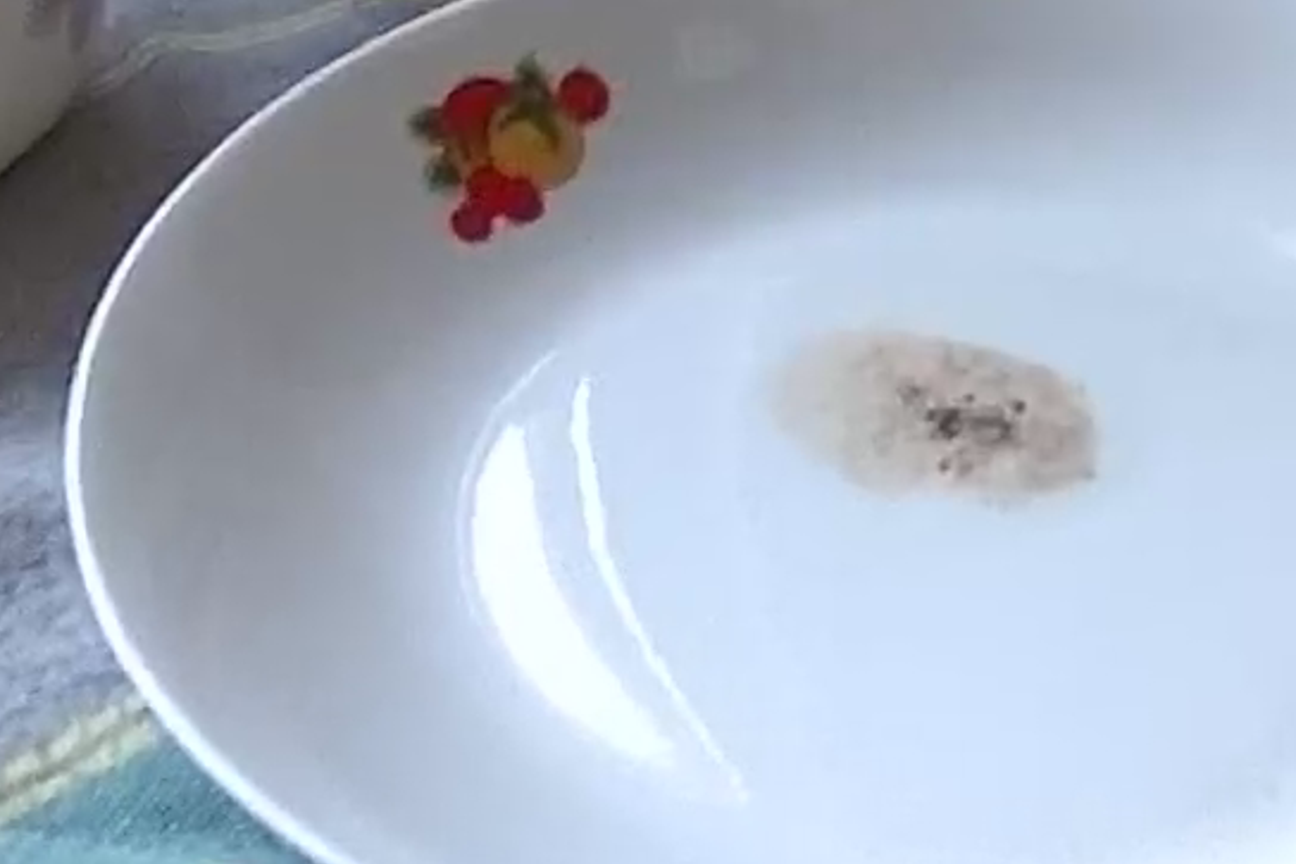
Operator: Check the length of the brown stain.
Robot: 3.8 centimetres
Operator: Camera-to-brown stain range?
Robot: 20.1 centimetres
